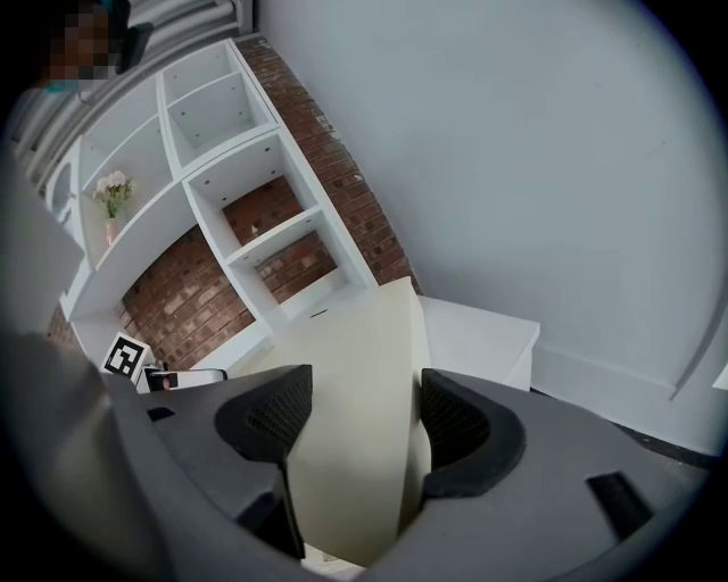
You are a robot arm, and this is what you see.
Give the depth of the point at (295,423) relative to the camera. (in m) Reply in plain English.
Answer: Estimated at 0.072m.
0.2m: is the point at (464,224) farther than that from the camera? Write 1 for yes and 0 for no.
Answer: 1
The low white table at (484,335) is how far from the camera? (in m) Reply in plain English.
Answer: That's 0.168m.
dist the point at (254,324) to the low white table at (484,335)? (in m) Reply in plain English.
Answer: Approximately 0.667m.
the depth at the point at (254,324)? (in m) Reply in plain English.
Answer: The camera is 0.554m from the point at (254,324).
